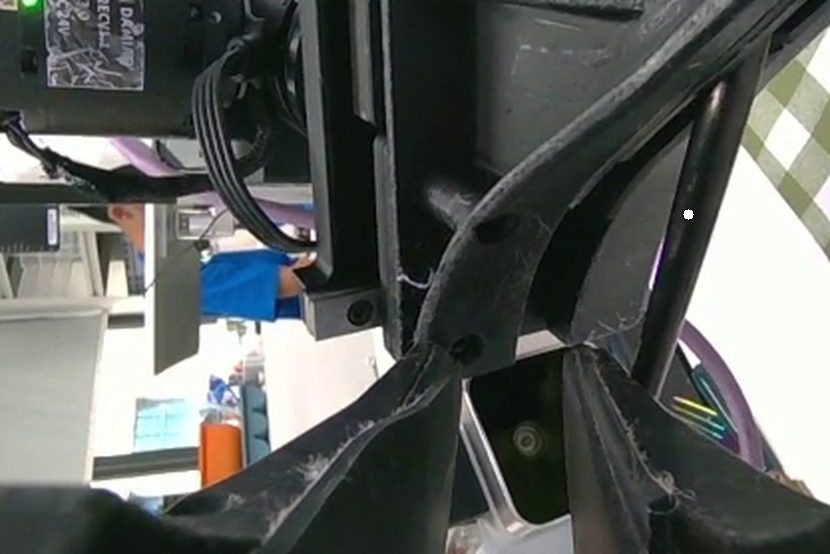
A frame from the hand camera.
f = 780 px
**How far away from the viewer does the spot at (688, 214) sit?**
About 4.7 inches.

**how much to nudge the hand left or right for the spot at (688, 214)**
Right by 1.1 inches.

